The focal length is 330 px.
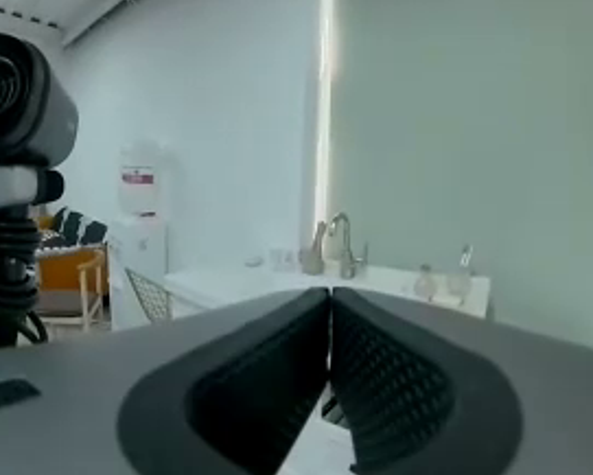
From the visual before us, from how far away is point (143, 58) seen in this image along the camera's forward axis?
2277 mm

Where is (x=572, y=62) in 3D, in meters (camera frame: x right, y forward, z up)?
(1.056, 0.886, 0.583)

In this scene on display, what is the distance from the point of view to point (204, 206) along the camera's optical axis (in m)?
1.955

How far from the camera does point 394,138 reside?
1.361m

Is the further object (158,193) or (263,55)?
(158,193)

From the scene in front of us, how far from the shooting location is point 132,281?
1.610m

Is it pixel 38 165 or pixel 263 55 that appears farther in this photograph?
pixel 263 55

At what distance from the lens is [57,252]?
2339 mm

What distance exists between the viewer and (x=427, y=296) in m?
1.172

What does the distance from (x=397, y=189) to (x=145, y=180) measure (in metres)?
1.560

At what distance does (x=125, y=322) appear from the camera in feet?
7.025

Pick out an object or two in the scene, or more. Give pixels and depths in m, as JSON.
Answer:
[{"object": "sink counter", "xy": [289, 281], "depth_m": 1.365}]

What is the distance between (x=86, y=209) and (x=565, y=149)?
12.219ft

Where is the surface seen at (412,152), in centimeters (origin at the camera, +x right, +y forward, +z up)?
(49.5, 132.7, 34.4)

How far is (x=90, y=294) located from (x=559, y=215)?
8.112ft

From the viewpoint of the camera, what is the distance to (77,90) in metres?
3.174

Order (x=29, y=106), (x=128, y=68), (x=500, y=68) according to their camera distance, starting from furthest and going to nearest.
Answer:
1. (x=128, y=68)
2. (x=500, y=68)
3. (x=29, y=106)

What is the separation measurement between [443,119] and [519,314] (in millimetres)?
851
